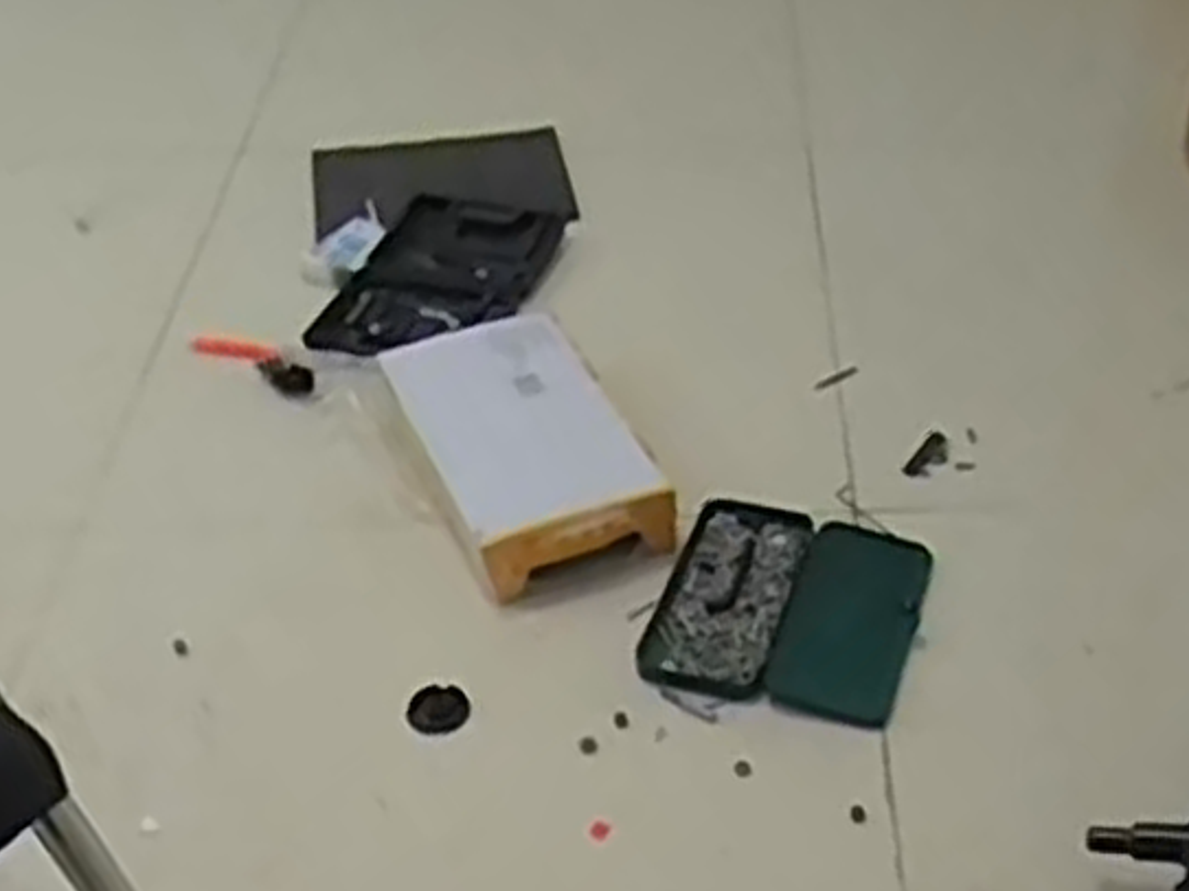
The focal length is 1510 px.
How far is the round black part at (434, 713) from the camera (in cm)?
136.8
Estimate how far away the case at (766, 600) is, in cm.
146.8
